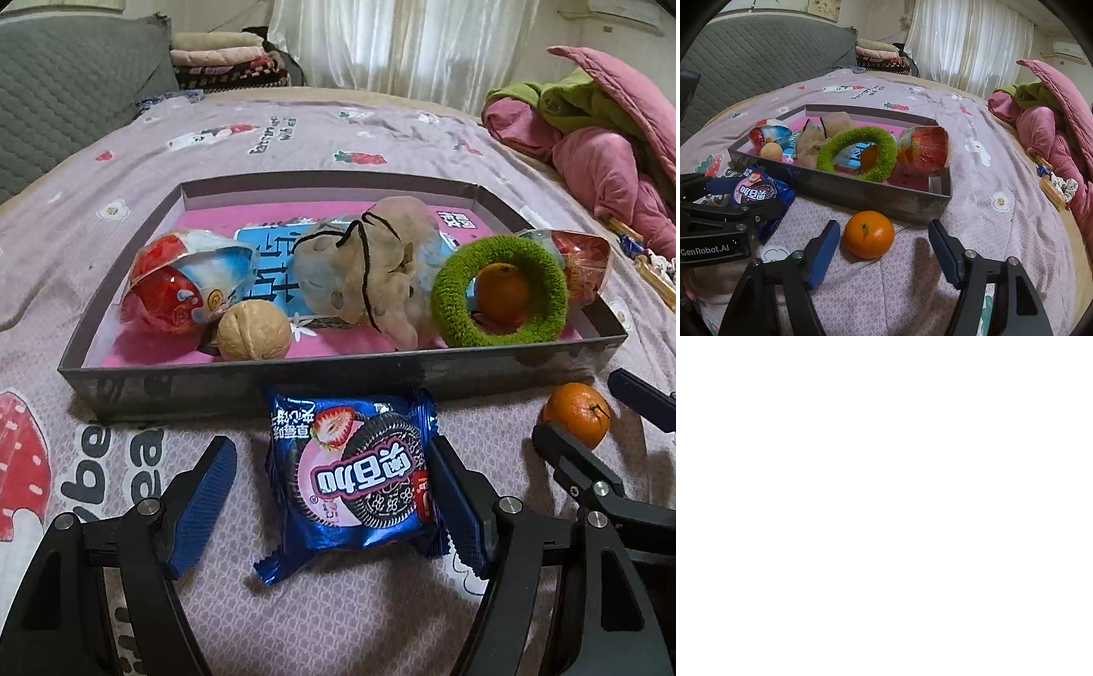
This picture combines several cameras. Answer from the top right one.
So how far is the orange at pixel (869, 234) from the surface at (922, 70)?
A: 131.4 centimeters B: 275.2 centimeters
B
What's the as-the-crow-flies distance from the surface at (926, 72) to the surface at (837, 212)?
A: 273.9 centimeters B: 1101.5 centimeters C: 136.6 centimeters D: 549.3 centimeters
A
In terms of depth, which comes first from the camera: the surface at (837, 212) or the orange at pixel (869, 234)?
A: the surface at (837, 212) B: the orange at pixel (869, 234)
B
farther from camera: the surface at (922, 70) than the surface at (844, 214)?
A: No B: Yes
B
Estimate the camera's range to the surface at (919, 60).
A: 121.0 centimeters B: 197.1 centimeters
B
